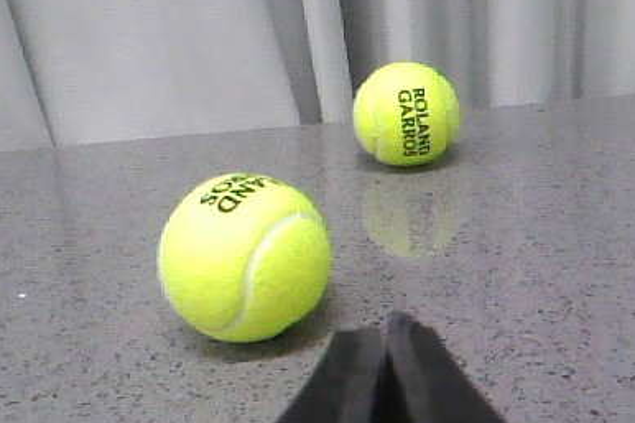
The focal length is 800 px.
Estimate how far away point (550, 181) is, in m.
0.485
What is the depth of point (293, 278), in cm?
31.3
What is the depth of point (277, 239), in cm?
30.7
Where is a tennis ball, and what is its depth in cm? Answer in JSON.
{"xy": [242, 251], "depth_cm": 30.1}
